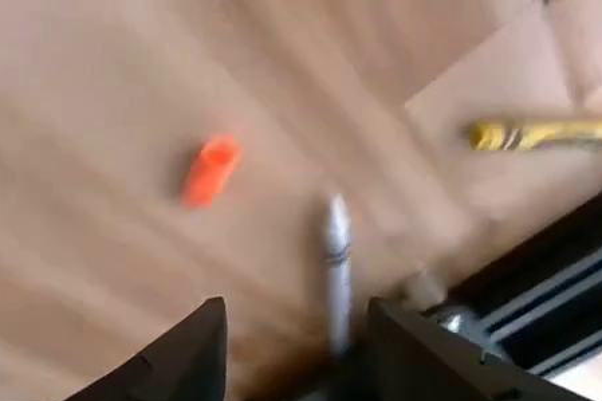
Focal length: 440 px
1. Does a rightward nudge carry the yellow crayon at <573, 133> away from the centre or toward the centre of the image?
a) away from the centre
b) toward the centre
a) away from the centre
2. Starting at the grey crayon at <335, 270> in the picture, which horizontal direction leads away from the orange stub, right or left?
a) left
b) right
b) right
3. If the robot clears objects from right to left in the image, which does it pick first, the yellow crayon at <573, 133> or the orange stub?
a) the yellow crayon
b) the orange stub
a) the yellow crayon
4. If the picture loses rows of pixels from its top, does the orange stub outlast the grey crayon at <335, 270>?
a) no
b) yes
a) no
